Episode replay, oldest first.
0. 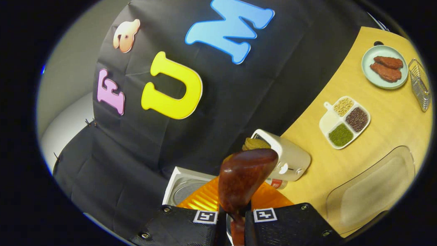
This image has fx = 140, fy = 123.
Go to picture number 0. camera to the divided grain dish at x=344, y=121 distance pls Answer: 270 mm
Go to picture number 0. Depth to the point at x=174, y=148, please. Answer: 759 mm
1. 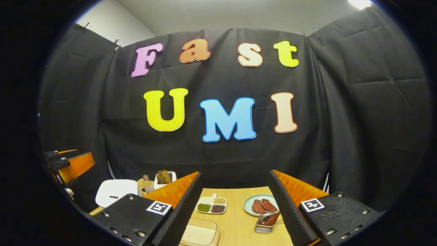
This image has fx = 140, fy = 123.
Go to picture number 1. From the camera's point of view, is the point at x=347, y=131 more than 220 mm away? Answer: Yes
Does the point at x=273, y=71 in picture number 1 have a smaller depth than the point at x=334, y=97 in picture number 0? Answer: No
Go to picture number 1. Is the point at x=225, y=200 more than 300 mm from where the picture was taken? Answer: Yes
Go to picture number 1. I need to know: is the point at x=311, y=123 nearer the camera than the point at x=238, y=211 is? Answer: No
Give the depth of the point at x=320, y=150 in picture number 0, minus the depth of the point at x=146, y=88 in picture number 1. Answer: -511 mm
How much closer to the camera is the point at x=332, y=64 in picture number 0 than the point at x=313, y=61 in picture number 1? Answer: 431 mm
